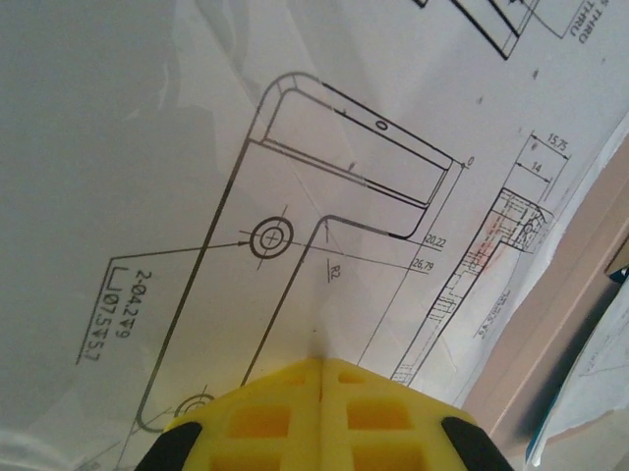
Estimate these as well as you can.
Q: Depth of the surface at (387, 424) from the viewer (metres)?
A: About 0.072 m from the camera.
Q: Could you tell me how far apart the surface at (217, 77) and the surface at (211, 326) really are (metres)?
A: About 0.043 m, straight-line.
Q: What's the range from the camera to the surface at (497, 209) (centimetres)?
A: About 9.5 cm.
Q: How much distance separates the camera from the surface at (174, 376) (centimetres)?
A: The surface at (174, 376) sits about 7.2 cm away.
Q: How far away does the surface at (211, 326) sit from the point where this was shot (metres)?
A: About 0.070 m.
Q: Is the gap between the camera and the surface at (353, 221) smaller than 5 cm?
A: No.
